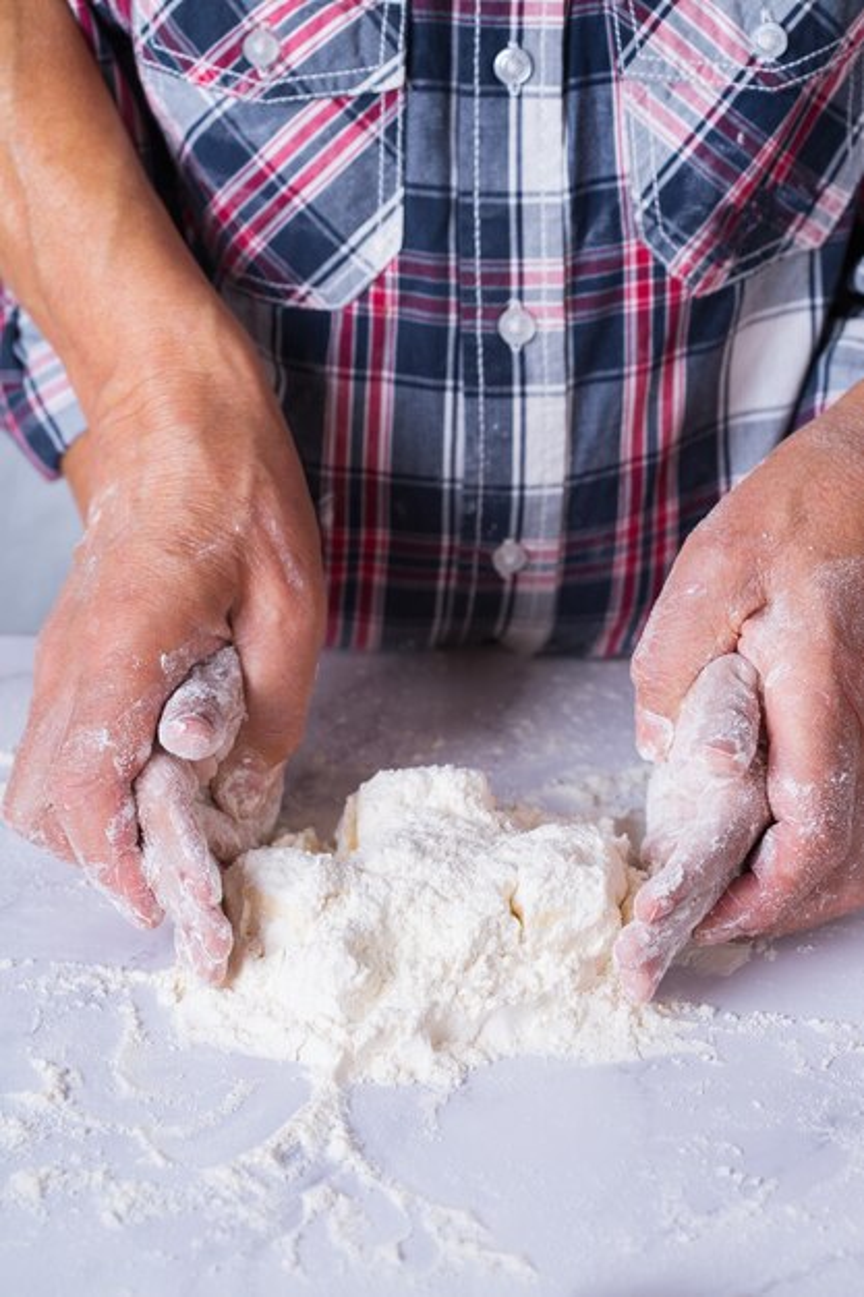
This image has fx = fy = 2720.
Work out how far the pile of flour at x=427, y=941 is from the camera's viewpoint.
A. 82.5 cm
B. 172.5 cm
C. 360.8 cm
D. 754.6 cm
A
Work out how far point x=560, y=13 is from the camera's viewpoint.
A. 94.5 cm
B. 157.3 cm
A
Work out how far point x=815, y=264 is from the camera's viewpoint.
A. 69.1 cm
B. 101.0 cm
B
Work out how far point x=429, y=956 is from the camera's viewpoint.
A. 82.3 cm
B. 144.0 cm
A
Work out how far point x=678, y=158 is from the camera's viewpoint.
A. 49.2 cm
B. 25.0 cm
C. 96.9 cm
C
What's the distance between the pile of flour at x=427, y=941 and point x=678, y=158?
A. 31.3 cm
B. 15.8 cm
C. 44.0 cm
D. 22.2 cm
A
